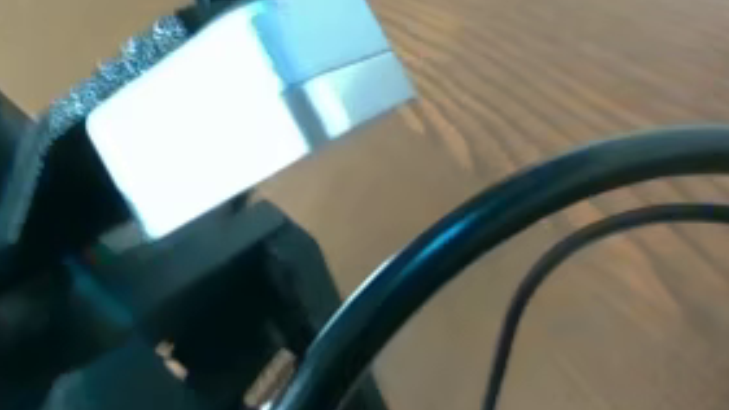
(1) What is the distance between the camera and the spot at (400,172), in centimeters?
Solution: 53.0 cm
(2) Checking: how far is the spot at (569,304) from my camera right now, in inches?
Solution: 15.3 in
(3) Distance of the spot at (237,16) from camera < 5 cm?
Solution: no
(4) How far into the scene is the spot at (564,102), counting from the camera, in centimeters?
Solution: 47.2 cm
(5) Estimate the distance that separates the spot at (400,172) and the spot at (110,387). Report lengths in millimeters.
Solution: 399 mm
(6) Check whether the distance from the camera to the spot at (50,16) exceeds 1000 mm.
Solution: no
